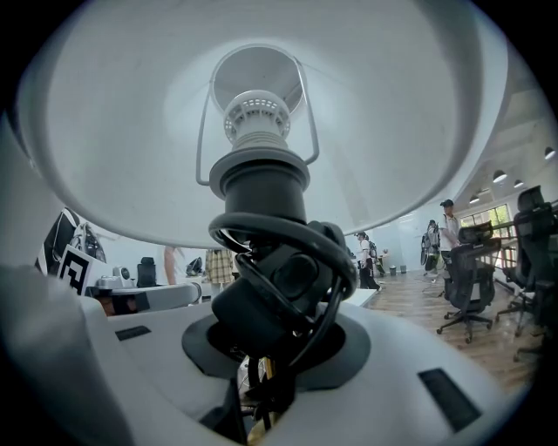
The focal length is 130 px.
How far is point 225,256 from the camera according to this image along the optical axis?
6.465 feet

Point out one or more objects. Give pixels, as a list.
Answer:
- black stem (261, 192)
